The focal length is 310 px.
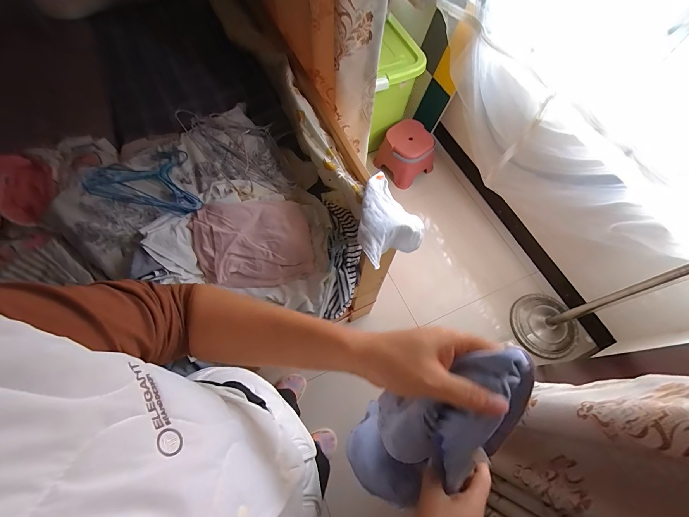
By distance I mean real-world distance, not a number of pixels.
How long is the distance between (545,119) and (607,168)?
277 mm

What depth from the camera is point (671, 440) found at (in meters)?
0.346

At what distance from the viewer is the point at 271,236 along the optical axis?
82.7cm

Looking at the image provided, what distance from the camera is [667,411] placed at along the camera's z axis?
35.7 cm

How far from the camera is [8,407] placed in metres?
0.145

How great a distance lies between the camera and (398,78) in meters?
1.358

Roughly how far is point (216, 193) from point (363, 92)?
49.9cm

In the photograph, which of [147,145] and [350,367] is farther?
[147,145]

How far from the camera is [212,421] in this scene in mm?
231

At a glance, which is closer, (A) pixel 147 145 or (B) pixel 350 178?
(B) pixel 350 178

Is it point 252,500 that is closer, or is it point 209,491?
point 209,491

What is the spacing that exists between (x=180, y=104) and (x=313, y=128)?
606 mm

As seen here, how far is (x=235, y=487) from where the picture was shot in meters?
0.205

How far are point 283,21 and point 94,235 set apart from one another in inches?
32.47

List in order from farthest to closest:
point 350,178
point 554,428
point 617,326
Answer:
point 617,326
point 350,178
point 554,428

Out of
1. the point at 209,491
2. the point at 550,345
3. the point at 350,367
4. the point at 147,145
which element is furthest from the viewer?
the point at 550,345

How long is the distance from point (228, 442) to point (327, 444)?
1057mm

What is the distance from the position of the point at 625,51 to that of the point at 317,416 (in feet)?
5.129

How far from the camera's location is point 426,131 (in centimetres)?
154.9

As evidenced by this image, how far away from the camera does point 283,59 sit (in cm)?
95.2

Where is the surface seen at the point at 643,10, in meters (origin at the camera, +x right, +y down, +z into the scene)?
(0.835, -0.691, 0.861)

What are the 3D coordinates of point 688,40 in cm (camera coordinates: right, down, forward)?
(93.3, -59.2, 83.7)

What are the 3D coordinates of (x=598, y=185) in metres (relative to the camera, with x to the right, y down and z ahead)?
(0.853, -0.244, 1.035)
